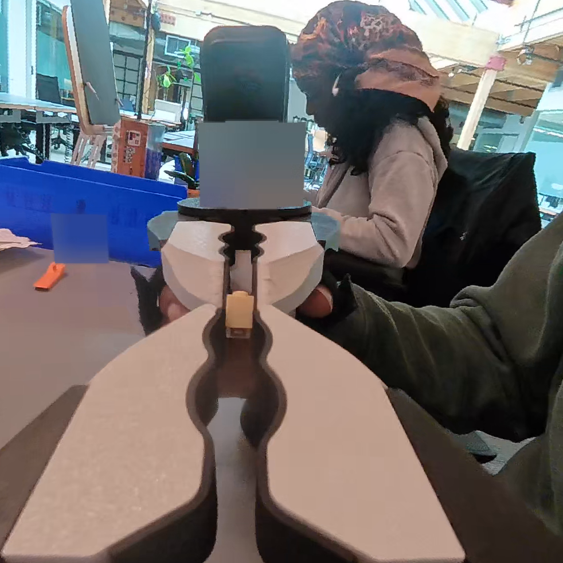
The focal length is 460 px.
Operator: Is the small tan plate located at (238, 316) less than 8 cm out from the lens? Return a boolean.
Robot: False
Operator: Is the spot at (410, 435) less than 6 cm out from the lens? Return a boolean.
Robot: False
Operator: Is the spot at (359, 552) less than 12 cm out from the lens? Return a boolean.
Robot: True
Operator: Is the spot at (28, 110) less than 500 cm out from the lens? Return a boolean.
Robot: True
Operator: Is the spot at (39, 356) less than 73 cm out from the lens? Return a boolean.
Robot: True
